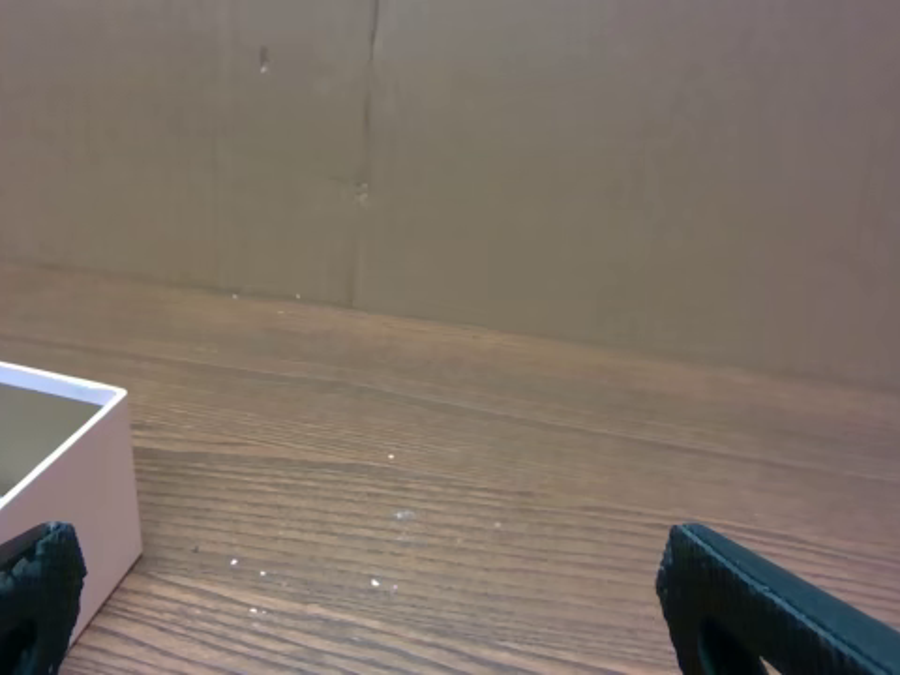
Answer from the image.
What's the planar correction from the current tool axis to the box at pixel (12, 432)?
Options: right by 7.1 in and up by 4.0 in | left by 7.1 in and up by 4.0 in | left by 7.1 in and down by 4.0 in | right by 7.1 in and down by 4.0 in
left by 7.1 in and down by 4.0 in
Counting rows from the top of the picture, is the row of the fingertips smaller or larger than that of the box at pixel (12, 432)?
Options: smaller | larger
larger
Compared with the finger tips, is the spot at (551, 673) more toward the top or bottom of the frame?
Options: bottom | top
bottom
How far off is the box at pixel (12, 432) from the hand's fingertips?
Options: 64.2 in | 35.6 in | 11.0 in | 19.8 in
11.0 in
